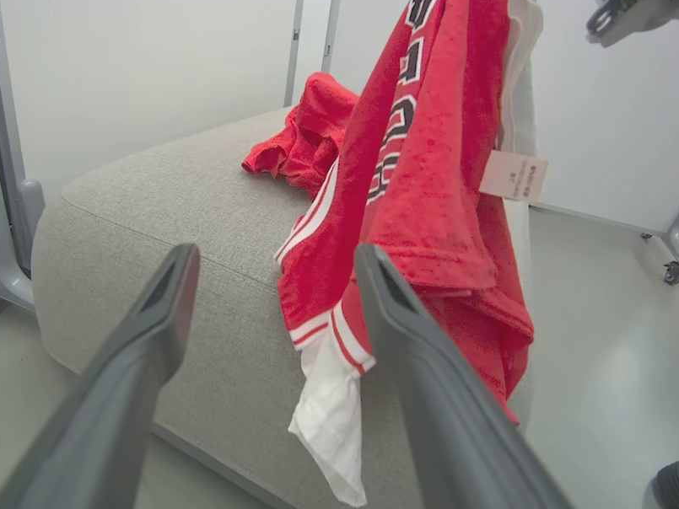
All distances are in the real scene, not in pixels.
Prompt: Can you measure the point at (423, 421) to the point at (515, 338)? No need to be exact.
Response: Approximately 25 cm.

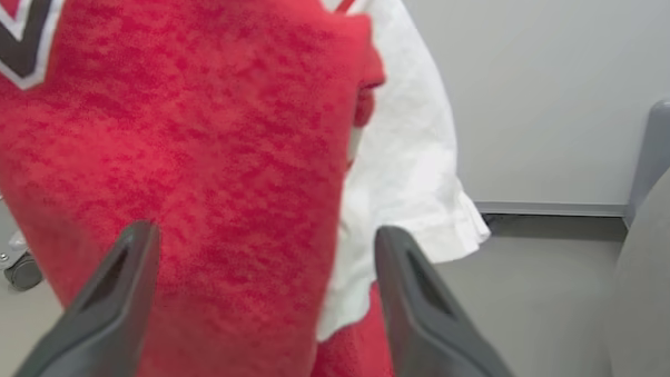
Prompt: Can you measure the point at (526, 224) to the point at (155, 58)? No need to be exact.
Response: Approximately 88 cm.

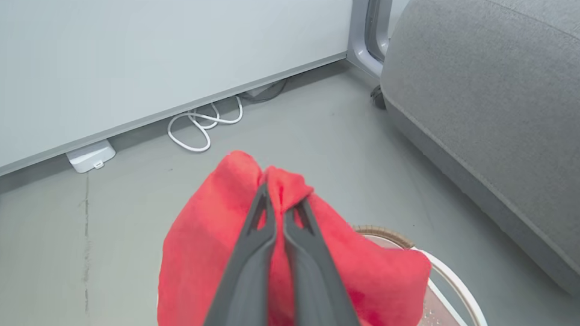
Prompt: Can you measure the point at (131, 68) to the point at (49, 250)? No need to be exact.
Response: Approximately 39 cm.

